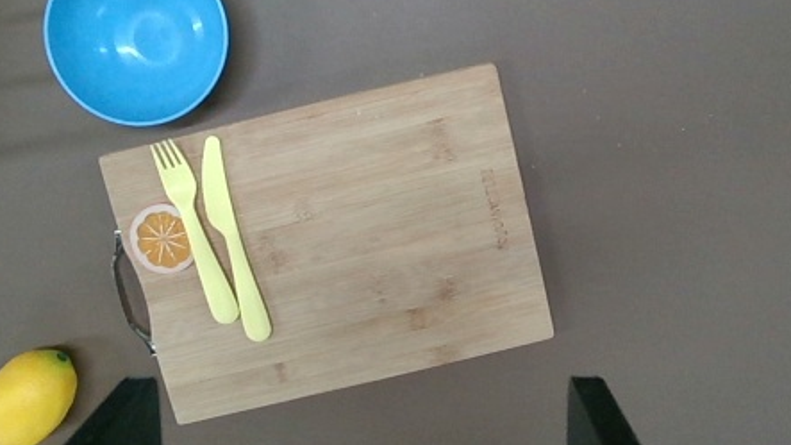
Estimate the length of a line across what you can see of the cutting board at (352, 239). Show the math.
True size ≈ 32.2 cm
Opposite edges: (141, 288), (523, 201)
Apparent size = √((523 − 141)² + (288 − 201)²) = 392 px
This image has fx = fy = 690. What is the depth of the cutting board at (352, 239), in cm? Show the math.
Depth = focal length × true size / apparent size = 690 × 32.2 / 392 = 56.7 cm
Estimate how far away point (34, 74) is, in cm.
55.9
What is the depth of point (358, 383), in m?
0.583
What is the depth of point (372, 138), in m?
0.559
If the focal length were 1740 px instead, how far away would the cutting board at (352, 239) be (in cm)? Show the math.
Depth = focal length × true size / apparent size = 1740 × 32.2 / 392 = 142.9 cm
